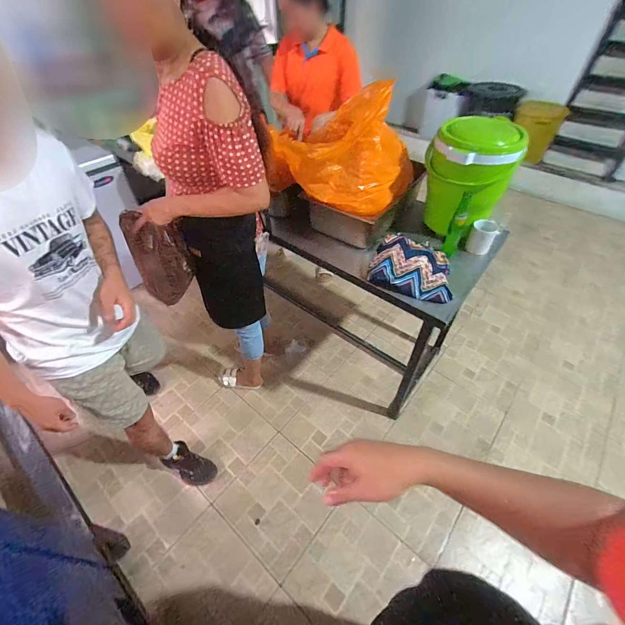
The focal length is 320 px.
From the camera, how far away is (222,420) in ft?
5.009

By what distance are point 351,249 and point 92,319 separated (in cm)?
85.2

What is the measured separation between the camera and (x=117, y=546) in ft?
3.704

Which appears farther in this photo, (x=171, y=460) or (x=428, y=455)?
(x=171, y=460)

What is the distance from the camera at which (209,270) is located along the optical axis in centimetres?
109.8

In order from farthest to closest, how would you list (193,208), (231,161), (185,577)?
(185,577), (193,208), (231,161)

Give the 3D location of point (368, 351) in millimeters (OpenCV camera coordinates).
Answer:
(313, 216, 1767)

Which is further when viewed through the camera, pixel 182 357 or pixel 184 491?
pixel 182 357

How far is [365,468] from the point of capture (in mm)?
404

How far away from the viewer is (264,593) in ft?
3.556

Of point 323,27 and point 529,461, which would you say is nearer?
point 323,27

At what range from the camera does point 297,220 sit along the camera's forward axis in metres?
1.262

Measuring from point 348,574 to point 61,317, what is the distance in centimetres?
127.2

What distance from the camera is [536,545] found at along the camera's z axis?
359 mm

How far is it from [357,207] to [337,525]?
120.7 centimetres

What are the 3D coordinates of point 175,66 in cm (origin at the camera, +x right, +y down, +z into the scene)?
(-31.2, -56.1, 72.5)

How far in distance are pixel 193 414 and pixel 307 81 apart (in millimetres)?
1632

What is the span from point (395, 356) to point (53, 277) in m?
1.494

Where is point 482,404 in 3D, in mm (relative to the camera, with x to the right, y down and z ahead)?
(839, 455, 1572)

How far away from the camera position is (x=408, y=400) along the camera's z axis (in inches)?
60.98

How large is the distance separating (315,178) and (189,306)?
112.2cm

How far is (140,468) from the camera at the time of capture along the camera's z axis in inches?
50.91

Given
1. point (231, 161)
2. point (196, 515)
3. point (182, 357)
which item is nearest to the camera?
point (231, 161)
